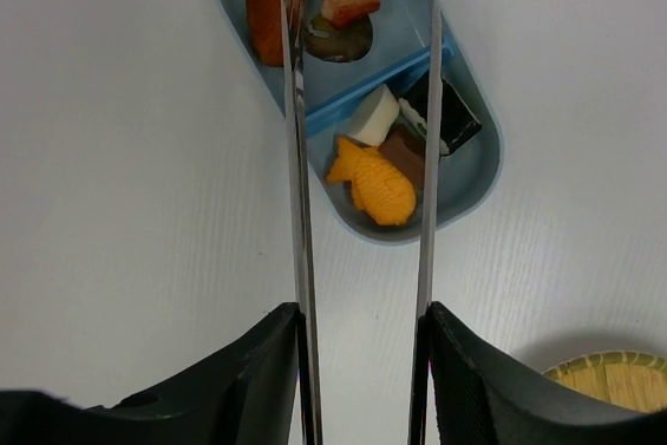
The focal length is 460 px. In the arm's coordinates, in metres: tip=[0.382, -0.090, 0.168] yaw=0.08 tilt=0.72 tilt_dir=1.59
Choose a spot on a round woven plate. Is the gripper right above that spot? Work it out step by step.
Round woven plate: at (633, 380)
Spot straight below the gripper: (350, 249)
Error right in the picture ≈ 0.189 m
Error up in the picture ≈ -0.089 m
Picture right, in the arm's axes = (cos(yaw), sin(yaw)) = (cos(0.08), sin(0.08)) = (0.997, 0.080)
Picture up, in the arm's axes = (-sin(yaw), cos(yaw)) = (-0.080, 0.997)
Move = error right × picture right + error up × picture up = 0.189 × (0.997, 0.080) + (-0.089) × (-0.080, 0.997) = (0.196, -0.074) m
Goal = tip + move = (0.382, -0.090) + (0.196, -0.074) = (0.578, -0.164) m
Length of the move = √(0.196² + (-0.074)²) = 0.210 m
Lined up (within 0.02 m)? 0.210 ≥ 0.02, so no
